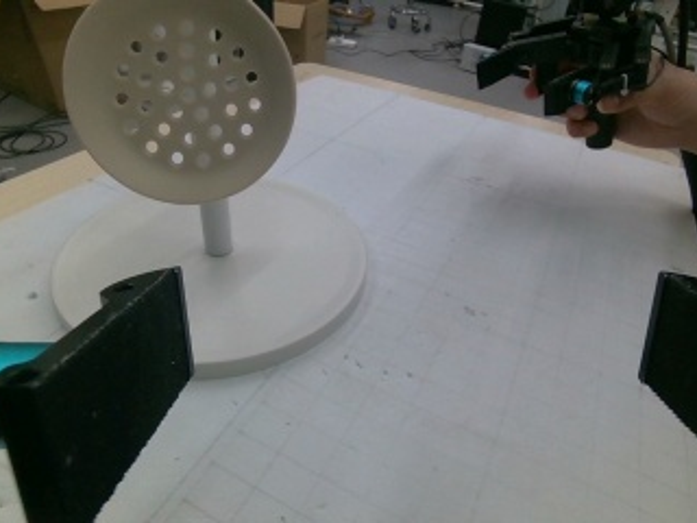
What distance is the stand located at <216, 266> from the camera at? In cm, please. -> 31.9 cm.
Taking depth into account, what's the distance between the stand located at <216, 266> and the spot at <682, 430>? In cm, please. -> 29.6 cm.
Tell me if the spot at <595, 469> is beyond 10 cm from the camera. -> Yes.
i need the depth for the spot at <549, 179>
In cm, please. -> 49.7 cm.
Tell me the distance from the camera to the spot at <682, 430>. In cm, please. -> 25.3 cm.
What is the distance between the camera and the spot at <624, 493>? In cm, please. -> 22.2 cm.
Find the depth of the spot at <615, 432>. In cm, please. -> 25.0 cm.
